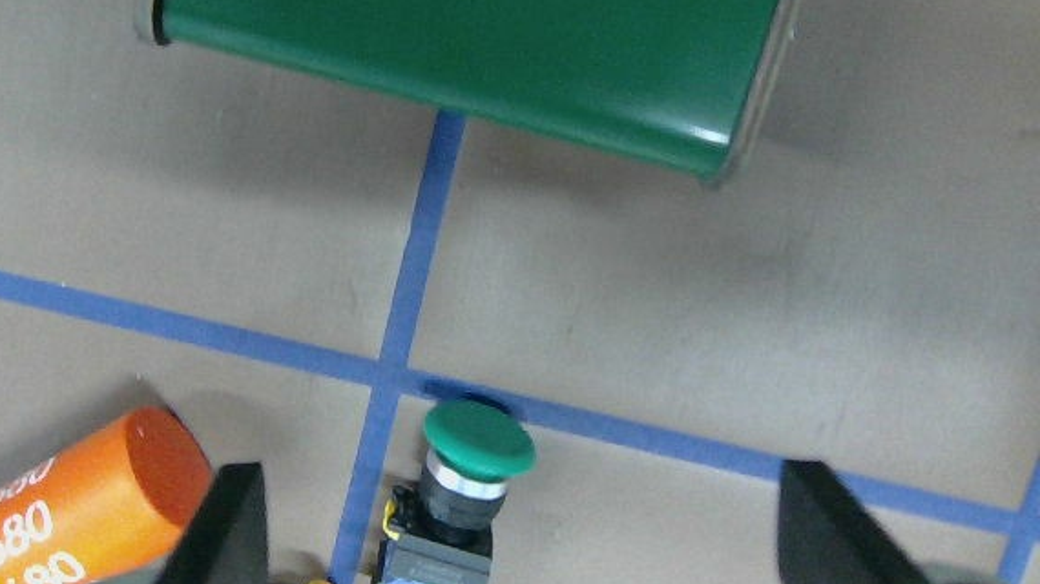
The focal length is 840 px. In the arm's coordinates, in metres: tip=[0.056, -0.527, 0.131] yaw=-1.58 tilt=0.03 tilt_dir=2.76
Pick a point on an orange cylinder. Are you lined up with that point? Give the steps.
Orange cylinder: at (104, 506)
Where the gripper would land: (500, 285)
Error right in the image ≈ -0.122 m
Error up in the image ≈ -0.056 m
Image right, in the arm's axes = (cos(yaw), sin(yaw)) = (cos(-1.58), sin(-1.58)) = (-0.009, -1.000)
Image up, in the arm's axes = (-sin(yaw), cos(yaw)) = (1.000, -0.009)
Move = error right * image right + error up * image up = -0.122 * (-0.009, -1.000) + (-0.056) * (1.000, -0.009) = (-0.055, 0.123) m
Goal = tip + move = (0.056, -0.527) + (-0.055, 0.123) = (0.001, -0.404) m
Length of the move = sqrt((-0.055)^2 + 0.123^2) = 0.135 m
Lined up (within 0.02 m)? 0.135 >= 0.02, so no
